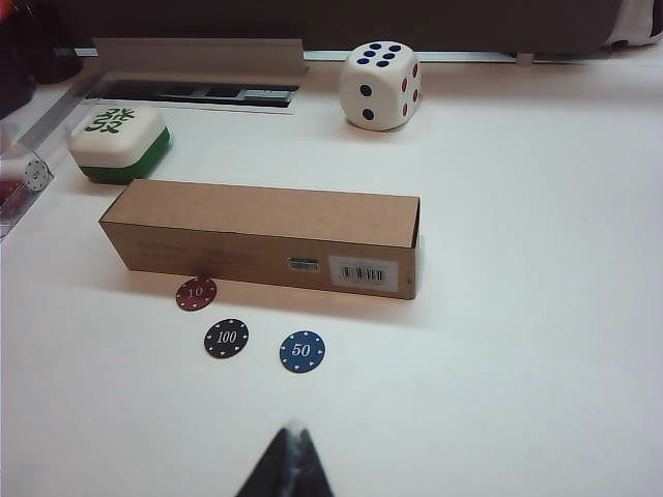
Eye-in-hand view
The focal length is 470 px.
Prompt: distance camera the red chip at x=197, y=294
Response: 45.0 cm

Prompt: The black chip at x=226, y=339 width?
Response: 3.9 cm

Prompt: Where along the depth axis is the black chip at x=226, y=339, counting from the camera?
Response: 41.2 cm

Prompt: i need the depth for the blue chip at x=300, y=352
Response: 39.4 cm

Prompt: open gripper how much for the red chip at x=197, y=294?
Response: 4.0 cm

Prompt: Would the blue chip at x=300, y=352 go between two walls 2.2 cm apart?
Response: no

